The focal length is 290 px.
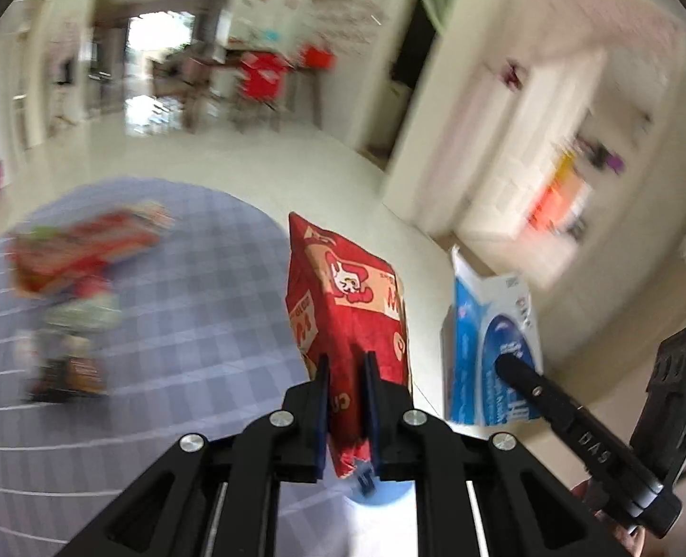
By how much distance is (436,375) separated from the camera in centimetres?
109.8

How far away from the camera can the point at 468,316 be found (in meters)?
0.181

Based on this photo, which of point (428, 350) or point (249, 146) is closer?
point (428, 350)

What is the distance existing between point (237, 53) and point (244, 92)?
1.715m

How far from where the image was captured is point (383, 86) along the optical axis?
2.367 m

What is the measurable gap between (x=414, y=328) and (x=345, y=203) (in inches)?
40.09

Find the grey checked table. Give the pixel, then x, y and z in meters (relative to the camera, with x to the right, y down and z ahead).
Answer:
[190,313], at (-0.133, 0.030, 0.230)

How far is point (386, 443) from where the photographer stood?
0.067 m

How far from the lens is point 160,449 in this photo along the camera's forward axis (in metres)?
0.144

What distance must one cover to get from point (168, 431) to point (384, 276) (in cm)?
17.7

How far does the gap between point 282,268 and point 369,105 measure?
275.3 centimetres

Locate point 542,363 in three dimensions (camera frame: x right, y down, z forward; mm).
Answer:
(1089, 453, 1271)

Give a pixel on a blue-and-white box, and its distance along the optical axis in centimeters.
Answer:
[489,323], 18.5 centimeters

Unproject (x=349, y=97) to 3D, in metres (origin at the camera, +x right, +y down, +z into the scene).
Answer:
(0.067, -1.807, 2.523)

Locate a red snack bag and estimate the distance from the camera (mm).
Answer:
[349,313], 117 mm

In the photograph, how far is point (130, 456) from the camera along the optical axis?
0.131 metres

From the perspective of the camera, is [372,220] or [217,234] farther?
[372,220]

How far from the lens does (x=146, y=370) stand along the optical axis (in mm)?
181

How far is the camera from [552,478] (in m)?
0.043

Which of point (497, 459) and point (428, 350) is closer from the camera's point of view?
point (497, 459)
